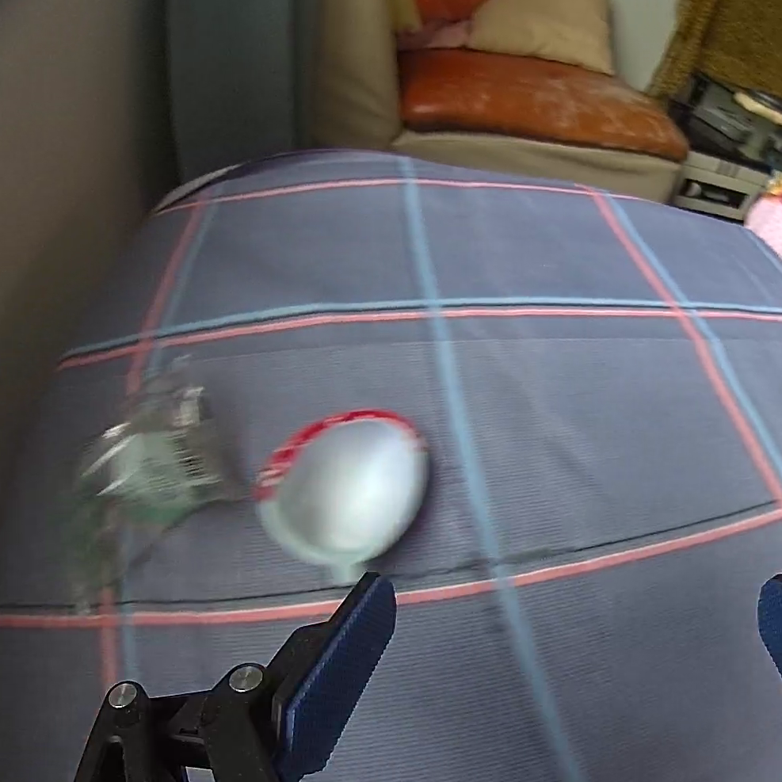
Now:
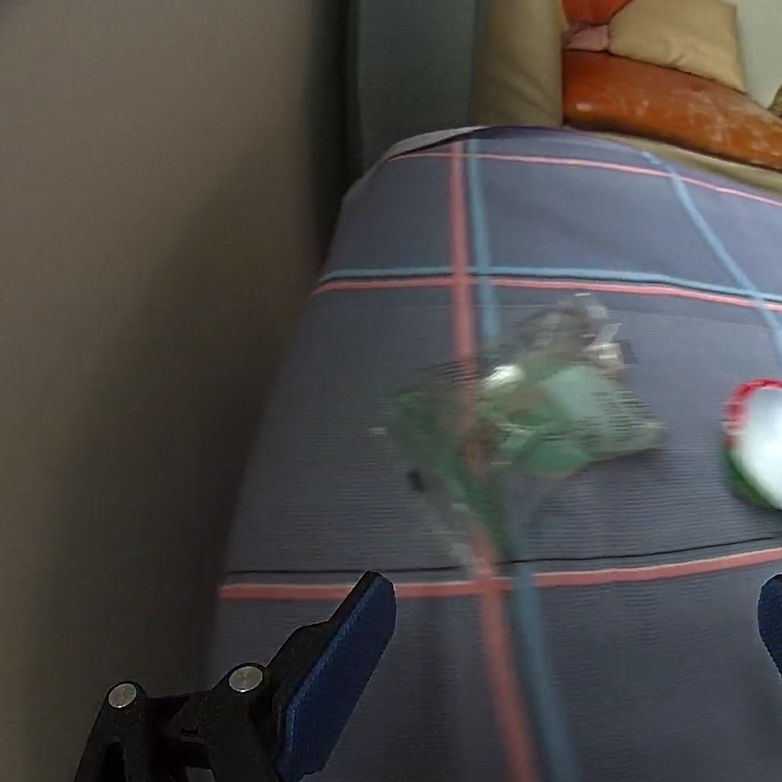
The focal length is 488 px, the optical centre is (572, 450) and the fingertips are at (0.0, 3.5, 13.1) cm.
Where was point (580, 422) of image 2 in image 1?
[127, 488]
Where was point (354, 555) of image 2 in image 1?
[76, 592]
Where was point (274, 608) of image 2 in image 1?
[31, 637]
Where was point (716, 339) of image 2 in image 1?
[361, 365]
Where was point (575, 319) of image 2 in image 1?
[172, 381]
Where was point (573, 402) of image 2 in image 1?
[120, 471]
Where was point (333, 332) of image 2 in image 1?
[54, 409]
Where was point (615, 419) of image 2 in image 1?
[157, 481]
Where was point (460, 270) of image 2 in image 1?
[146, 335]
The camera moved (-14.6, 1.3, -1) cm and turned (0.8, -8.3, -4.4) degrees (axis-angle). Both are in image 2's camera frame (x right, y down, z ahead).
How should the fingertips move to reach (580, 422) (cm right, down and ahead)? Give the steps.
Match in image 1: (127, 488)
Lens distortion: too large to triangulate
Depth by eye ≈ 15.5 cm
Right of the camera = (x - centre x) * depth / focal length = (580 - 572) * 15.5 / 488 = 0.3 cm
Down from the camera = (y - centre y) * depth / focal length = (422 - 450) * 15.5 / 488 = -0.9 cm
From the fingertips = (right, down, depth) - fingertips = (0.3, -0.9, 15.5) - (0.0, 3.5, 13.1) = (0.3, -4.4, 2.4) cm
Would the fingertips close on that exact spot? no
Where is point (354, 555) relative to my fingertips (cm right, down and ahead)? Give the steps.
Match in image 1: (76, 592)
Lens distortion: too large to triangulate
Depth by eye ≈ 15.0 cm
Right of the camera ≈ -7.4 cm
Down from the camera ≈ 3.5 cm
From the fingertips = (right, down, depth) - fingertips = (-7.4, 3.5, 15.0) - (0.0, 3.5, 13.1) = (-7.4, 0.0, 1.9) cm
Would the fingertips close on that exact spot? no
